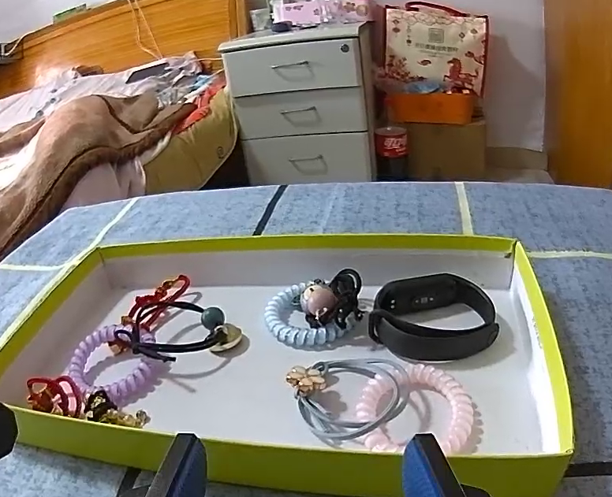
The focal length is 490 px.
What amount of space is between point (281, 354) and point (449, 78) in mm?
1478

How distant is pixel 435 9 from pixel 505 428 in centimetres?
158.8

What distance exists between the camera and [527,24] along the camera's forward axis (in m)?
1.47

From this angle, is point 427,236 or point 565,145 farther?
point 565,145

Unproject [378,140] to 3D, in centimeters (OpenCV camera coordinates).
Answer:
(22.7, -34.4, 149.9)

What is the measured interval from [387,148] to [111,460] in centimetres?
142.1

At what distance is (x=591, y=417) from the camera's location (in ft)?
0.59

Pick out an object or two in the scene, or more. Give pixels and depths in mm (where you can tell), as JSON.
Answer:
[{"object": "purple coil hair tie", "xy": [116, 368]}, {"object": "teal bead", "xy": [213, 317], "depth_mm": 261}, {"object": "red cord bracelet", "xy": [163, 297]}, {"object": "shallow yellow-green box lid", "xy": [297, 466], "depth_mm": 159}, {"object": "red knotted charm", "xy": [53, 395], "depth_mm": 217}, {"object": "blue coil hair tie", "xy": [297, 320]}]

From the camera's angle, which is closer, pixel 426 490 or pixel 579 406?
pixel 426 490

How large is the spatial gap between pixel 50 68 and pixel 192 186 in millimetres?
1236

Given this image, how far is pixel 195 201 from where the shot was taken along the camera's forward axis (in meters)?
0.44

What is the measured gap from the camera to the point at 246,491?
17.4 cm

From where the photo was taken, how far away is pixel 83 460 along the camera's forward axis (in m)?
0.20

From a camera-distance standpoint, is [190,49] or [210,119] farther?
[190,49]

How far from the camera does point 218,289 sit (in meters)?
0.31

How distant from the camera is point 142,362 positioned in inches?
9.32

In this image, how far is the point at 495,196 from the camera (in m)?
0.37

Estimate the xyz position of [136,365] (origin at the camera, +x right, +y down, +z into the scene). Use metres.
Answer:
(-0.093, 0.062, 0.251)
